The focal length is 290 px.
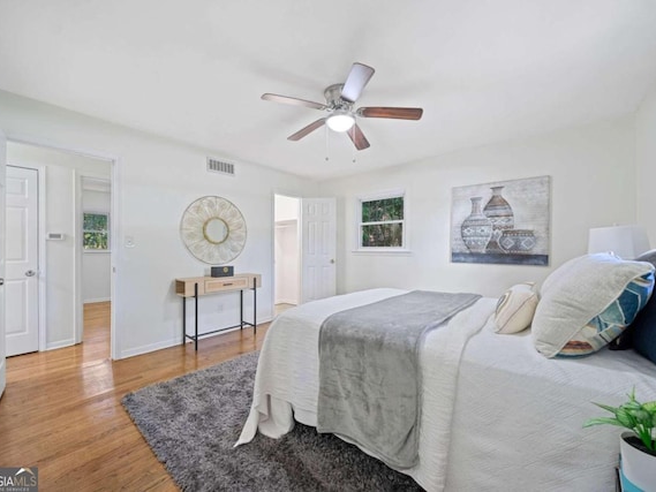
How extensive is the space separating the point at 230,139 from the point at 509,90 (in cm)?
288

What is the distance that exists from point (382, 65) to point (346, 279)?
3554 millimetres

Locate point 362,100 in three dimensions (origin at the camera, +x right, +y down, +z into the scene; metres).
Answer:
(0.31, -1.28, 2.52)

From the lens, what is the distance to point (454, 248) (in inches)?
149

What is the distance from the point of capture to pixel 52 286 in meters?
3.38

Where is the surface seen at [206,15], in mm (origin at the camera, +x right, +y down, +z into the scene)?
(-684, -1309, 1640)

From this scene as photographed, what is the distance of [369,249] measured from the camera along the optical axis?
474 cm

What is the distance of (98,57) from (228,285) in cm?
250

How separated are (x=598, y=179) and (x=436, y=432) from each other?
321 cm

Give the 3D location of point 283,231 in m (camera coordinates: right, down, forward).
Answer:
(-0.98, -0.33, 6.35)

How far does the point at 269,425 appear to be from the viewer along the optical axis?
1.86m

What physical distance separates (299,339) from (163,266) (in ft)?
8.08

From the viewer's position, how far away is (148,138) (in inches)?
131

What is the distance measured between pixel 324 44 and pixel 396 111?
27.0 inches

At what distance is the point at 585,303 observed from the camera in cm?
110

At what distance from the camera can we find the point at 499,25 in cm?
165

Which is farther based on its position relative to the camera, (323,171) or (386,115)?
(323,171)

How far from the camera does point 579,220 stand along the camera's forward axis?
2.98m

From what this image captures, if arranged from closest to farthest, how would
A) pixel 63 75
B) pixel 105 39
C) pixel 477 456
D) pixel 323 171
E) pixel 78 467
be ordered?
pixel 477 456 < pixel 78 467 < pixel 105 39 < pixel 63 75 < pixel 323 171

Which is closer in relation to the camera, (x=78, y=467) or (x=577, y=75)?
(x=78, y=467)

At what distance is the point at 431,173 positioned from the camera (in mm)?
4003

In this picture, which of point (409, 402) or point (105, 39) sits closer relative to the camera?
point (409, 402)

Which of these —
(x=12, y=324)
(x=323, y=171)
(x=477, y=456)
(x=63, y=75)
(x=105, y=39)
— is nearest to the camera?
(x=477, y=456)
